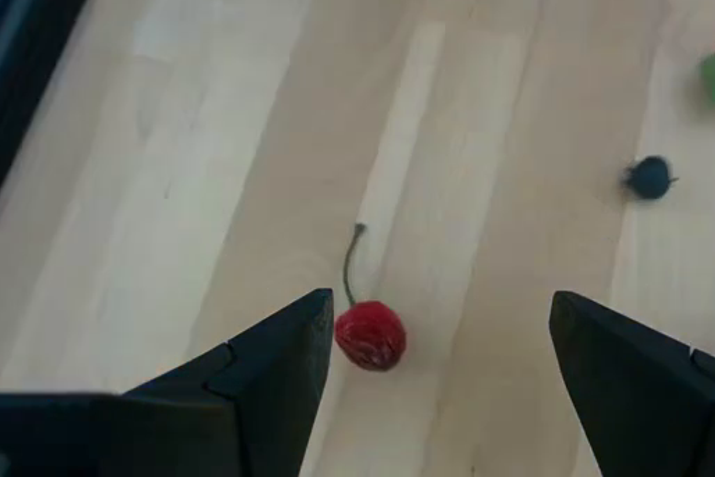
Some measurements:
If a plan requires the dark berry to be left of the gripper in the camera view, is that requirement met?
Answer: no
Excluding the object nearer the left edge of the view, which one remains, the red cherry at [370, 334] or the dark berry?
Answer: the dark berry
